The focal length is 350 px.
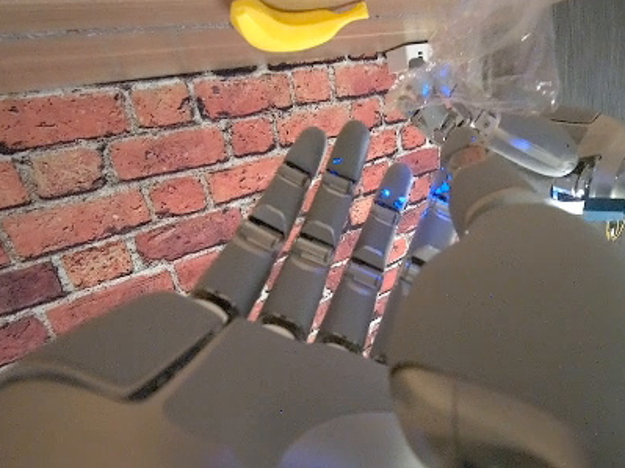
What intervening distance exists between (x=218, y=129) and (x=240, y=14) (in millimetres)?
385

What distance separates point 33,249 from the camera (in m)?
0.592

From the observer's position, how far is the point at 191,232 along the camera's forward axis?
691mm

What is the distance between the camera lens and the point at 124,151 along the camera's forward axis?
0.625 m

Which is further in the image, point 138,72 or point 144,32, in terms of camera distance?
point 138,72

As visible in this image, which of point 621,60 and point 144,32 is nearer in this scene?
point 144,32

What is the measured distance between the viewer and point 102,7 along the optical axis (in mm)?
309

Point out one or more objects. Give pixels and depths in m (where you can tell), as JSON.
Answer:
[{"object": "banana", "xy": [298, 19], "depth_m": 0.396}, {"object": "wrap", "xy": [492, 22]}]

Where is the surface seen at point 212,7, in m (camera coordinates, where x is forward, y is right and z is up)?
(0.348, -0.087, 0.188)

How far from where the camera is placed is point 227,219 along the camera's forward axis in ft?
2.355

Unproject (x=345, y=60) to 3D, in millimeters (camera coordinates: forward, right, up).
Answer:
(787, 78, 350)

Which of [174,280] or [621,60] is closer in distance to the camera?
[174,280]

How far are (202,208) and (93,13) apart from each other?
15.50 inches

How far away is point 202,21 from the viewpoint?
38.6cm

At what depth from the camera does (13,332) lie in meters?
0.596

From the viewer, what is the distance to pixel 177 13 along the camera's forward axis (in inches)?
13.80

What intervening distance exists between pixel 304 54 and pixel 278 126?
0.443ft

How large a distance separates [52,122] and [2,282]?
228 millimetres
